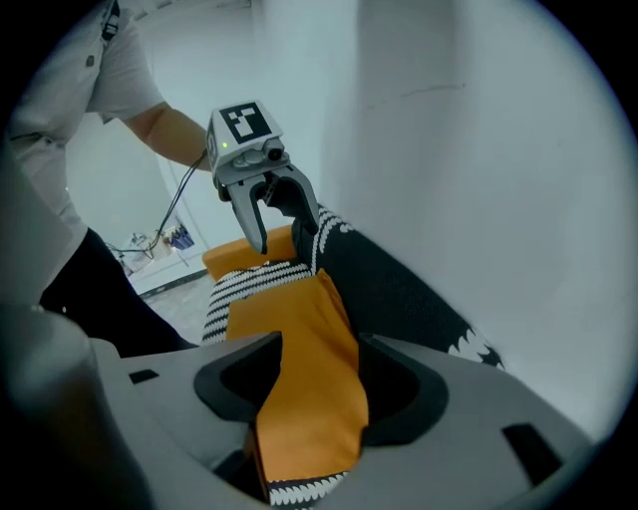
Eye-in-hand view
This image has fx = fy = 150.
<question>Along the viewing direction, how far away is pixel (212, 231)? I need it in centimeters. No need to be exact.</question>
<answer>Close to 128 cm.</answer>
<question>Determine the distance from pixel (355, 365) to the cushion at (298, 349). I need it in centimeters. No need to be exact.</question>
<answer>~13 cm</answer>
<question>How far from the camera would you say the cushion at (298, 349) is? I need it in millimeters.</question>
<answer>The cushion at (298, 349) sits about 304 mm away.</answer>
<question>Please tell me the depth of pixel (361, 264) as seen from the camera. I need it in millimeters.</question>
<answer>360 mm or so.</answer>
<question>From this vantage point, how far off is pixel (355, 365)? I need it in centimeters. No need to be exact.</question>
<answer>That's 27 cm.</answer>
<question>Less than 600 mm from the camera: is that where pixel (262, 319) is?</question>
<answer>Yes.</answer>
